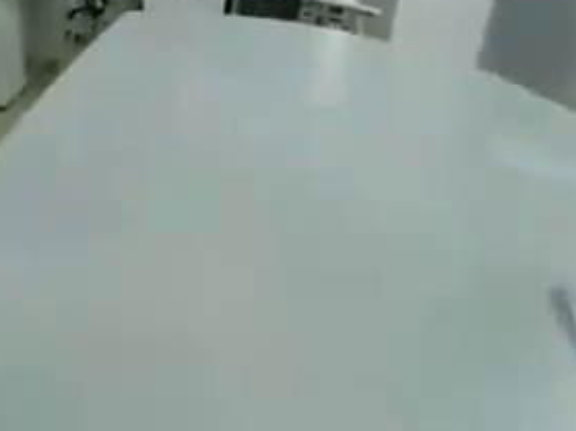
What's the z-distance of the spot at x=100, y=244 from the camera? 0.192 metres
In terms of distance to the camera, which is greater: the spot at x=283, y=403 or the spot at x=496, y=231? the spot at x=496, y=231
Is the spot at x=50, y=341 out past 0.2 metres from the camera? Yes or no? no
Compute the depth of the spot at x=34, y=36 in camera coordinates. 2.350 metres
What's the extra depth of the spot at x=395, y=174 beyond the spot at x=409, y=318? 0.126 metres
